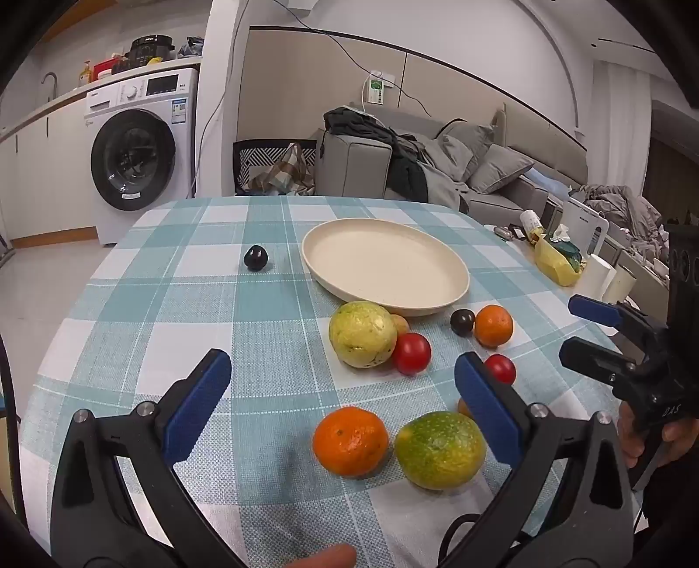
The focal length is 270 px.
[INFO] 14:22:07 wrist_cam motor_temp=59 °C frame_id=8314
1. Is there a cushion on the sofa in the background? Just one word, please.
Yes
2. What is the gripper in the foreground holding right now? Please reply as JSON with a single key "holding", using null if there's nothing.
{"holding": null}
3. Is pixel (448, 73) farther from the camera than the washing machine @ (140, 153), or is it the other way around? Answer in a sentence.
Between the washing machine @ (140, 153) and pixel (448, 73), the one that lies farther from the camera is pixel (448, 73).
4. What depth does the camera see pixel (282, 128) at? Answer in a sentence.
Relative to the camera, pixel (282, 128) sits at a depth of 1.619 m.
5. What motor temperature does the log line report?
59 °C
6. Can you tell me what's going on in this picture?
A gripper with blue pads is open over a table with a checked cloth, where various round fruits lie around an empty cream plate, with a living area and a washing machine behind.
